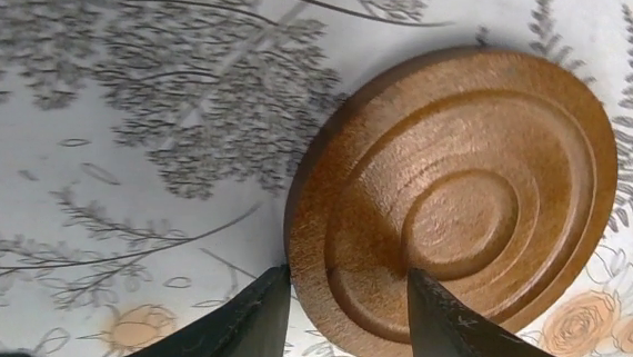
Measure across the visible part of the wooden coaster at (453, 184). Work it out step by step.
True span ≈ 10.6 cm
Edges: (287, 250), (614, 148)
Apparent span = sqrt((614 - 287)^2 + (250 - 148)^2) = 343 px
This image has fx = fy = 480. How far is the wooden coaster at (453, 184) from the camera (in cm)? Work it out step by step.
Distance = focal length * true span / apparent span = 480 * 10.6 / 343 = 14.8 cm
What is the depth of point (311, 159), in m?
0.130
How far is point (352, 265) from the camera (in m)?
0.143
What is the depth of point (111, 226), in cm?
12.8
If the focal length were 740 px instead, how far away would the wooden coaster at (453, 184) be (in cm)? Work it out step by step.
Distance = focal length * true span / apparent span = 740 * 10.6 / 343 = 22.9 cm
